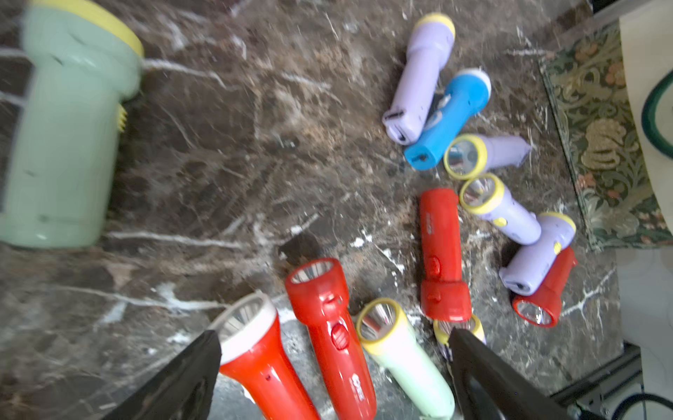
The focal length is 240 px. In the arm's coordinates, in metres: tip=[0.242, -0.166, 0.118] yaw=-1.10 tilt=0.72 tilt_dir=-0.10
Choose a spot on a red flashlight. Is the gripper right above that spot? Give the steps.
Red flashlight: pixel (316, 286)
Going straight down, the gripper lands at: (276, 290)
Gap right in the picture ~ 0.018 m
Gap up in the picture ~ 0.007 m
Picture right, in the arm's axes = (cos(yaw), sin(yaw)) = (cos(-1.10), sin(-1.10)) = (0.454, -0.891)
Picture up, in the arm's axes = (-sin(yaw), cos(yaw)) = (0.891, 0.454)
Move = gap right * picture right + gap up * picture up = 0.018 * (0.454, -0.891) + 0.007 * (0.891, 0.454) = (0.014, -0.013) m
Goal = tip + move = (0.242, -0.166) + (0.014, -0.013) = (0.256, -0.179) m
Distance to move = sqrt(0.014**2 + (-0.013)**2) = 0.019 m
Lined up (within 0.02 m)? 0.019 < 0.02, so yes
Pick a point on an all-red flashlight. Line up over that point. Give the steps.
All-red flashlight: pixel (445, 291)
Going straight down, the gripper lands at: (276, 290)
Gap right in the picture ~ 0.150 m
Gap up in the picture ~ -0.007 m
Picture right, in the arm's axes = (cos(yaw), sin(yaw)) = (cos(-1.10), sin(-1.10)) = (0.454, -0.891)
Picture up, in the arm's axes = (-sin(yaw), cos(yaw)) = (0.891, 0.454)
Move = gap right * picture right + gap up * picture up = 0.150 * (0.454, -0.891) + (-0.007) * (0.891, 0.454) = (0.062, -0.137) m
Goal = tip + move = (0.242, -0.166) + (0.062, -0.137) = (0.304, -0.303) m
Distance to move = sqrt(0.062**2 + (-0.137)**2) = 0.150 m
Lined up already (within 0.02 m)? 0.150 >= 0.02, so no
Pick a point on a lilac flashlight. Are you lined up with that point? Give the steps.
Lilac flashlight: pixel (433, 35)
Going straight down, the gripper lands at: (276, 290)
Gap right in the picture ~ 0.138 m
Gap up in the picture ~ 0.226 m
Picture right, in the arm's axes = (cos(yaw), sin(yaw)) = (cos(-1.10), sin(-1.10)) = (0.454, -0.891)
Picture up, in the arm's axes = (-sin(yaw), cos(yaw)) = (0.891, 0.454)
Move = gap right * picture right + gap up * picture up = 0.138 * (0.454, -0.891) + 0.226 * (0.891, 0.454) = (0.264, -0.020) m
Goal = tip + move = (0.242, -0.166) + (0.264, -0.020) = (0.506, -0.186) m
Distance to move = sqrt(0.264**2 + (-0.020)**2) = 0.265 m
Lined up (within 0.02 m)? 0.265 >= 0.02, so no
